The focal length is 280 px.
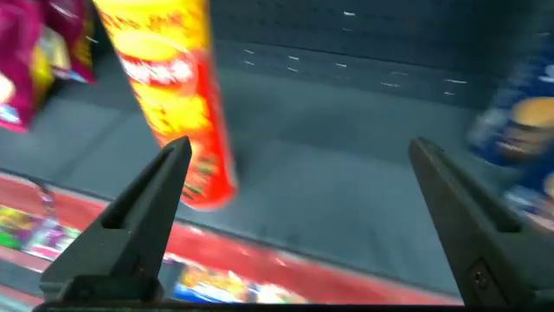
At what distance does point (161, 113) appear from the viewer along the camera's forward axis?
0.634 ft

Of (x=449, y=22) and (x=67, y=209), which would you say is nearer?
(x=67, y=209)

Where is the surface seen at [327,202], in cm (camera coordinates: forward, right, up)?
(30.5, 5.4, -4.9)

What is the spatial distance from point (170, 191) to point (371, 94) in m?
0.409

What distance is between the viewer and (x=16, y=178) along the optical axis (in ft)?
1.040

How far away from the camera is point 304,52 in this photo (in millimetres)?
436

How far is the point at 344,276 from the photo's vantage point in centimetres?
25.5

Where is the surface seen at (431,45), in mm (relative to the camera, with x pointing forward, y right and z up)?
(390, 212, 152)

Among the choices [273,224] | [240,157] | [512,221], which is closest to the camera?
[512,221]

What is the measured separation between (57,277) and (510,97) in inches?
15.23

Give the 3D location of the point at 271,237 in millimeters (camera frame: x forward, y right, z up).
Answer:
(274, -5, -78)

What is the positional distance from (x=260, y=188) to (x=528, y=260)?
0.854 ft

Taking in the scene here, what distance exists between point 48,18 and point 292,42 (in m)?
0.342

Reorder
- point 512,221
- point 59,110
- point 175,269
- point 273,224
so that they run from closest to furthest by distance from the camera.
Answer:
point 512,221
point 273,224
point 59,110
point 175,269

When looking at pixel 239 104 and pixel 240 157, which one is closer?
pixel 240 157

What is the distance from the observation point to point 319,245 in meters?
0.271

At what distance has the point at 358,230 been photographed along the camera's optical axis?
11.16 inches

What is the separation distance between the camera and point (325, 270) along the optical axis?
0.847 ft

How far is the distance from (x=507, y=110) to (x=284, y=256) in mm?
282

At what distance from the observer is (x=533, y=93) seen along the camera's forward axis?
276 mm

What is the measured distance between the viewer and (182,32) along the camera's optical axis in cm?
16.1

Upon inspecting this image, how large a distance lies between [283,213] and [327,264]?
66mm

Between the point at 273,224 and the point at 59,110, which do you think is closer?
the point at 273,224
